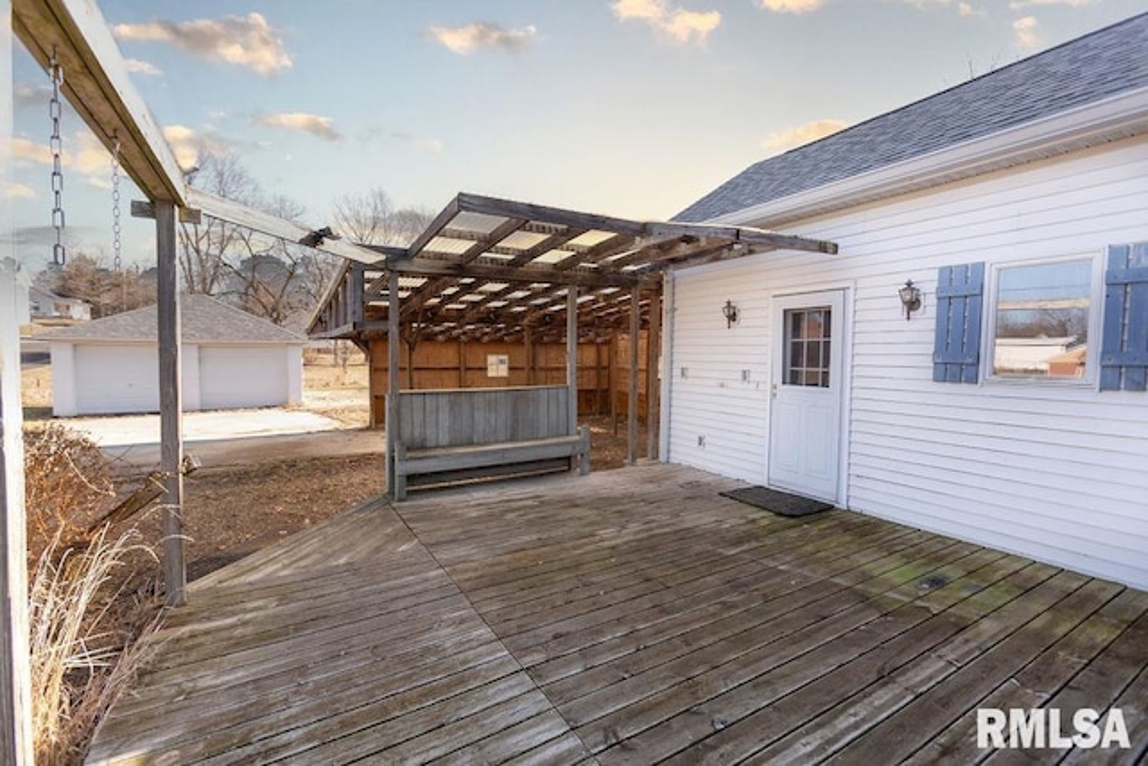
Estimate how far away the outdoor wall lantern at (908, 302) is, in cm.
409.0
